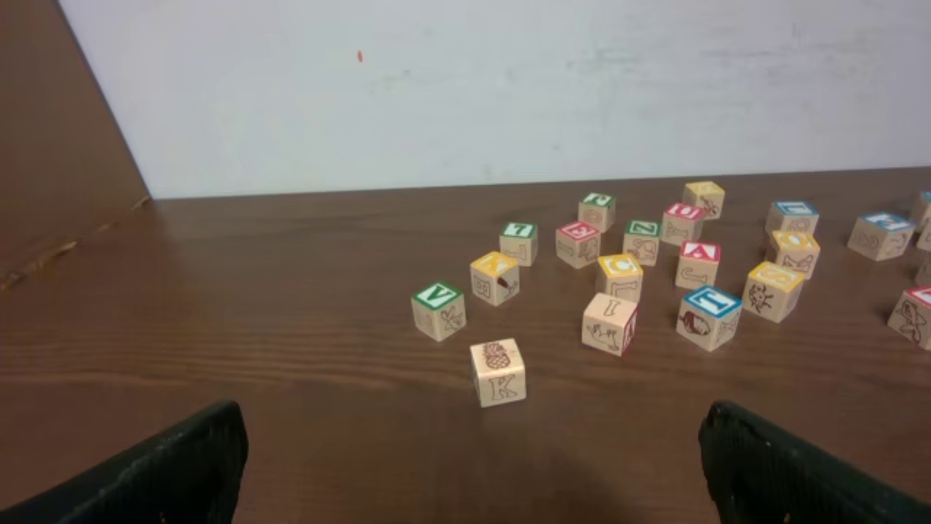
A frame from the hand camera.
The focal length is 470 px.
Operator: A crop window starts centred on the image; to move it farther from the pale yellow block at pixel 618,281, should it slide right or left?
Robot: left
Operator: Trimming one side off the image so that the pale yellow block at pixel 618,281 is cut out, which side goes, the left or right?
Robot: right
